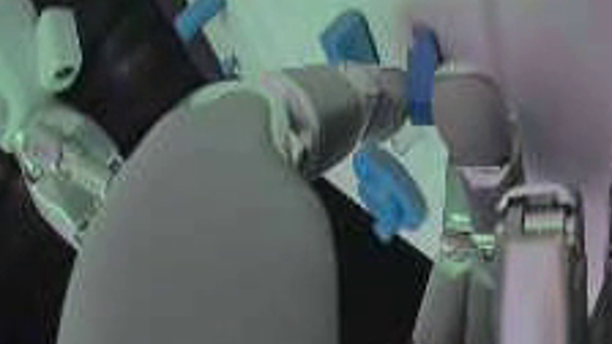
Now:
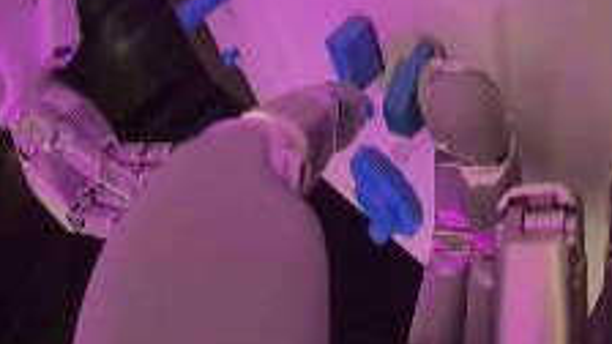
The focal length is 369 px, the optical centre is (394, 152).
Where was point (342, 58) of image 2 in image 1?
[337, 54]
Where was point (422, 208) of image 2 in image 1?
[424, 202]
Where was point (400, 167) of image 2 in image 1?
[401, 160]
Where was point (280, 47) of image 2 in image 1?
[277, 52]
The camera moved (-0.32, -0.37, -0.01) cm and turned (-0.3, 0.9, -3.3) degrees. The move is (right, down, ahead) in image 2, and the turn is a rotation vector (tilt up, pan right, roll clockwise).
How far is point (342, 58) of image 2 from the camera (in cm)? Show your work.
In image 1: (337, 54)
Lens distortion: too large to triangulate
Depth by eye ≈ 14.1 cm
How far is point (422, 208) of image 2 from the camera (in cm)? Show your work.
In image 1: (424, 202)
Lens distortion: too large to triangulate
Depth by eye ≈ 23.0 cm
